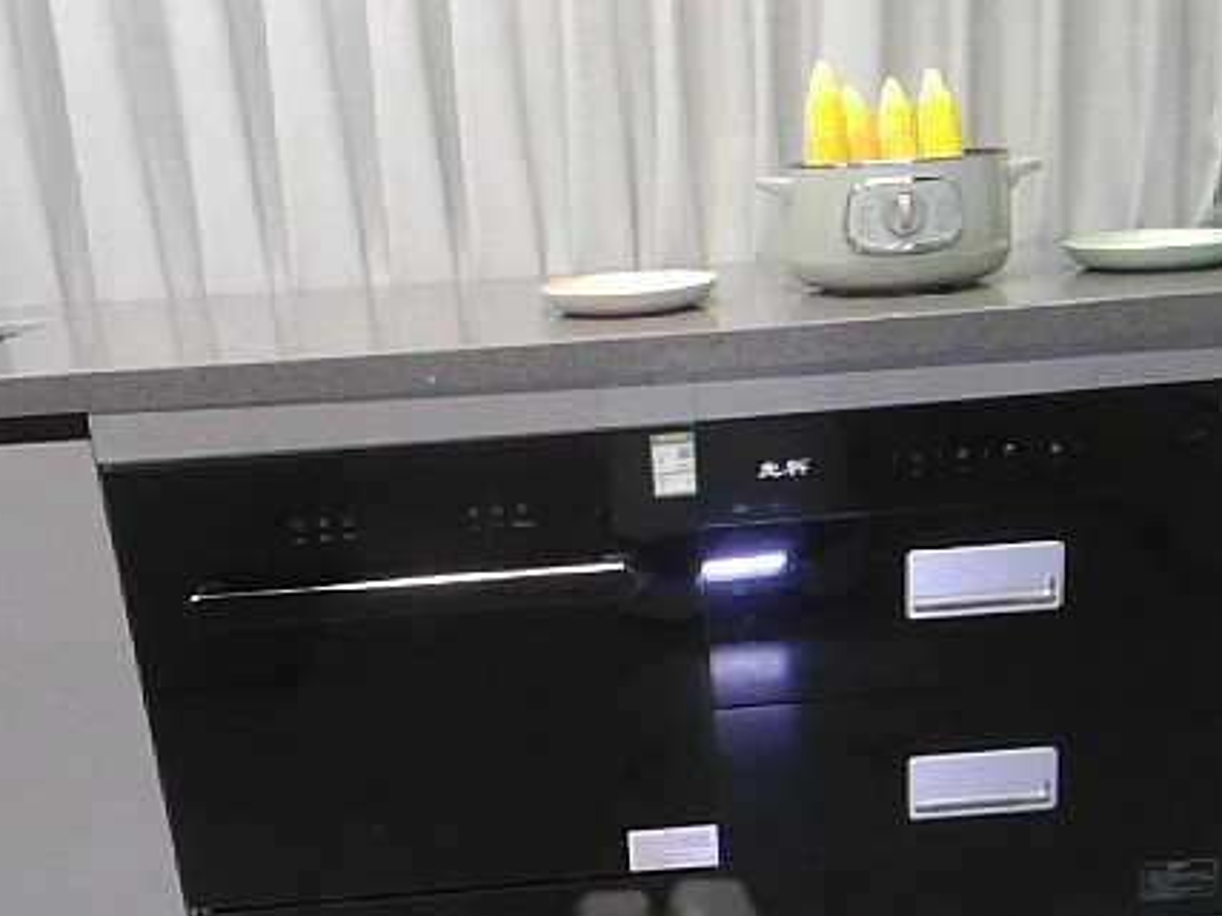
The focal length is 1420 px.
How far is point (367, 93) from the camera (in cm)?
188.1
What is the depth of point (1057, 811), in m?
1.59
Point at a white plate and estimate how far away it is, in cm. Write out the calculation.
Position in the image: (625, 287)
Opposite edges: (542, 293), (711, 293)
Size in the image = 711 - 542 = 169 px
Actual size ≈ 17.8 cm
Depth = focal length * actual size / size in the image = 1420 * 17.8 / 169 = 149.6 cm
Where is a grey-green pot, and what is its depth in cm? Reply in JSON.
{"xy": [902, 233], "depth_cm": 143.9}
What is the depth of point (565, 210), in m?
1.93
